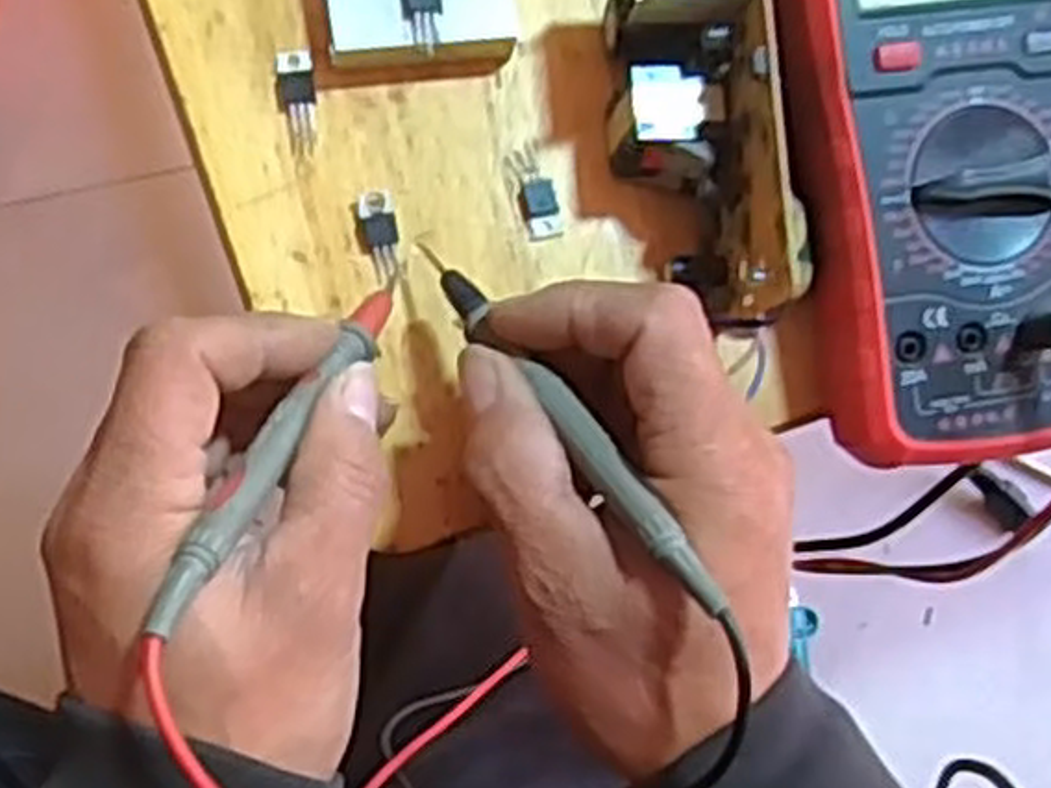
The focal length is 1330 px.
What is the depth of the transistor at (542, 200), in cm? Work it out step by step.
Edge pixels: (528, 148), (548, 240)
Actual size ≈ 2.8 cm
Apparent size = √((548 - 528)² + (240 - 148)²) = 94 px
Distance from the camera = focal length × actual size / apparent size = 1330 × 2.8 / 94 = 39.6 cm
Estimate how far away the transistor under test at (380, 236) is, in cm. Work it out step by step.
Edge pixels: (369, 191), (387, 279)
Actual size ≈ 2.6 cm
Apparent size = √((387 - 369)² + (279 - 191)²) = 90 px
Distance from the camera = focal length × actual size / apparent size = 1330 × 2.6 / 90 = 38.4 cm
